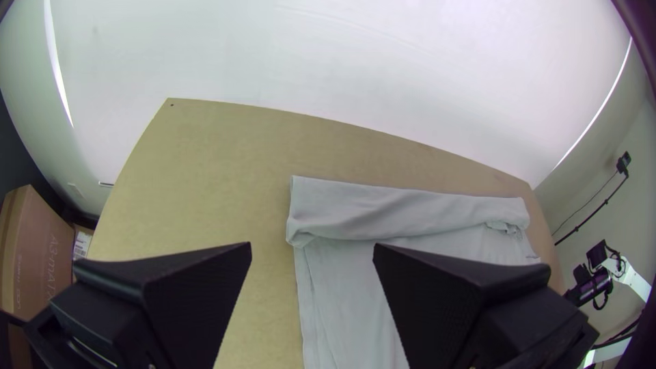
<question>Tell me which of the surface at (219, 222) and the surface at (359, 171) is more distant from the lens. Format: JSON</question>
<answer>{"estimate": "surface at (359, 171)"}</answer>
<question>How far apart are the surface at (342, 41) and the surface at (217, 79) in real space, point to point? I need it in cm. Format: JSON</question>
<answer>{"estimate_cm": 24.5}</answer>
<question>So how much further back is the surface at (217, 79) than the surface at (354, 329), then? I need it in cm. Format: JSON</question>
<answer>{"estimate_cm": 15.1}</answer>
